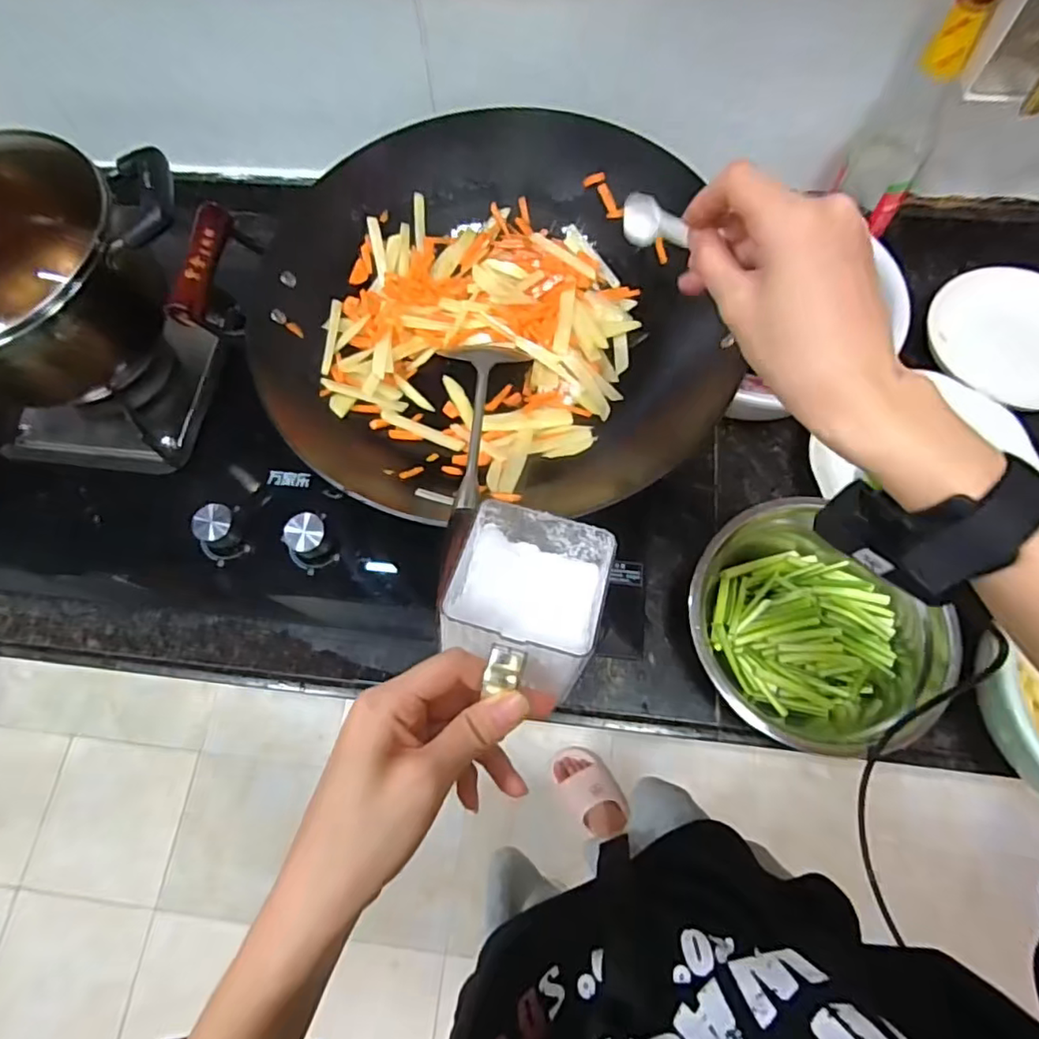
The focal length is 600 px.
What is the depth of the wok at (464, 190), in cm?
54.6
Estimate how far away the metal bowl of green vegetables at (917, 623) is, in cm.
52.5
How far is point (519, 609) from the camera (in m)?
0.284
